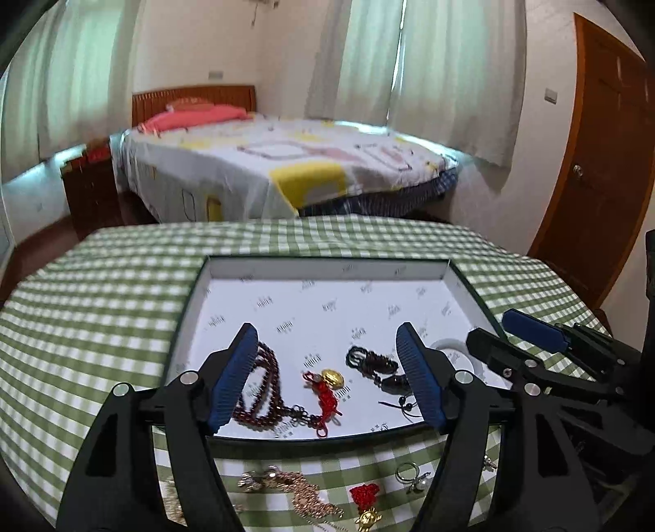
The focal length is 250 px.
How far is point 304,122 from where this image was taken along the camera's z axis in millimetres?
1782

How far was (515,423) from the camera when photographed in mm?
53

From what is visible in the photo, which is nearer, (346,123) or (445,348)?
(445,348)

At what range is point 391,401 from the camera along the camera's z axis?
0.193 meters

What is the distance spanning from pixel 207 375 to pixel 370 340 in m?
0.199

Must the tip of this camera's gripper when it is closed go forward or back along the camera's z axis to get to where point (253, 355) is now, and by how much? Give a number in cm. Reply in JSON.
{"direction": "back", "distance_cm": 2.3}

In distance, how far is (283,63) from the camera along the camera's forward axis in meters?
1.910

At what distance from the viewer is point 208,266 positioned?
283mm

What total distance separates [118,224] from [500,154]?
258.6 centimetres

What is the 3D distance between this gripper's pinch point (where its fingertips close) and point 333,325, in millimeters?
136

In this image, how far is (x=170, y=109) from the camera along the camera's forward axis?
152.1 centimetres

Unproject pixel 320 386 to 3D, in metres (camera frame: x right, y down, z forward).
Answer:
(-0.006, 0.101, 0.191)

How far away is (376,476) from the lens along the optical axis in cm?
13.7

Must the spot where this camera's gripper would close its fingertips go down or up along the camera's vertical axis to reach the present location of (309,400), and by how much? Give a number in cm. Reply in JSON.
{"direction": "down", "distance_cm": 7.9}

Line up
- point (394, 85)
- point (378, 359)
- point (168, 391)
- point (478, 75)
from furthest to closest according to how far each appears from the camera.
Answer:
1. point (394, 85)
2. point (478, 75)
3. point (378, 359)
4. point (168, 391)

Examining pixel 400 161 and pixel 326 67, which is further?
pixel 326 67

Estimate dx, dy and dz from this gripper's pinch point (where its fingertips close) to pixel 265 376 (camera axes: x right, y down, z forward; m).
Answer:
(-0.053, 0.061, 0.065)

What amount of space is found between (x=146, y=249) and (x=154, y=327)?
0.171m

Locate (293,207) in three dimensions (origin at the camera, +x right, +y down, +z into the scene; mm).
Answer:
(-71, -118, 512)

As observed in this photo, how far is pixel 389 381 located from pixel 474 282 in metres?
0.251

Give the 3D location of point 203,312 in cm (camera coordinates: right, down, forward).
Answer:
(-13.7, 5.3, 25.1)

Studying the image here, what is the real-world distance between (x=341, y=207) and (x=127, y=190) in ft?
7.114

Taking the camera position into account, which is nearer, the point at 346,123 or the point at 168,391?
the point at 168,391

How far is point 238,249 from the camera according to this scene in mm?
360

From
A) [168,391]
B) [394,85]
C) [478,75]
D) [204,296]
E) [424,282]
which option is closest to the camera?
[168,391]

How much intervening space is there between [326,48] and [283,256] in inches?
82.95

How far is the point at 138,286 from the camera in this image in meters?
0.265
